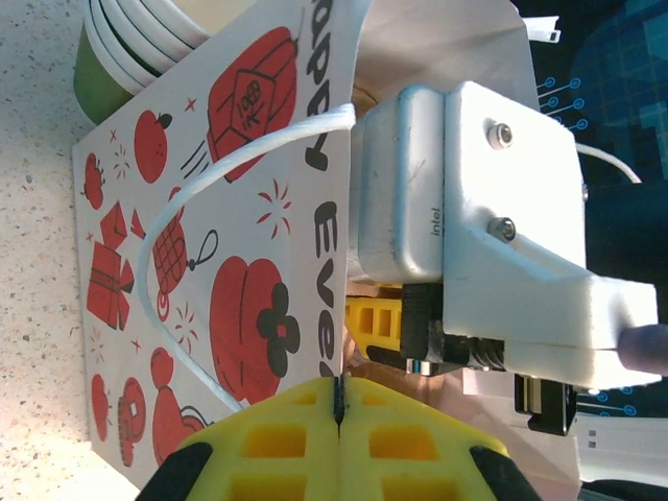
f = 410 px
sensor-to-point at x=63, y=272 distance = 278 mm
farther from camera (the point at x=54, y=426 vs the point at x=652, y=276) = The point at x=54, y=426
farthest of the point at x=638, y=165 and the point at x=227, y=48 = The point at x=638, y=165
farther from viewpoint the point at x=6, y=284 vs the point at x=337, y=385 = The point at x=6, y=284
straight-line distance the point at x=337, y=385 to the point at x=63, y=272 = 271 mm
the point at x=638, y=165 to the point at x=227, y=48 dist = 737 mm
